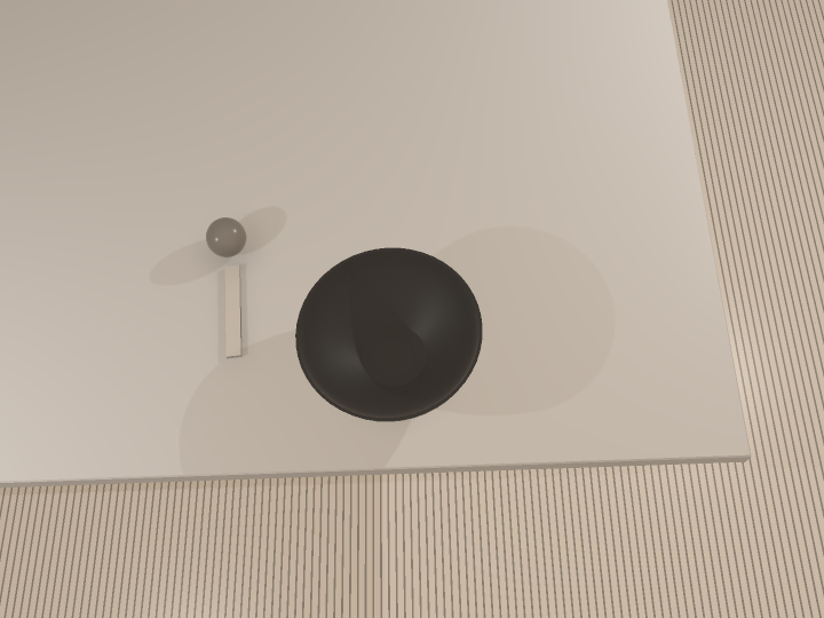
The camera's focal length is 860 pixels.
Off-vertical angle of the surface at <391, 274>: 36 deg
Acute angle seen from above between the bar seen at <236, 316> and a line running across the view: 84 deg
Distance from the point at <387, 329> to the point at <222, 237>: 26.2 centimetres
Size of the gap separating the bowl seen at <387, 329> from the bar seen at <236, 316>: 11.6 centimetres
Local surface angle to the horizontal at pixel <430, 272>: 62 deg
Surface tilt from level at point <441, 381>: 47 deg
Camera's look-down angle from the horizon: 66 deg
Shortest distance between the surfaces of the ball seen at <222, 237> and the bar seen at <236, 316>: 1.2 centimetres
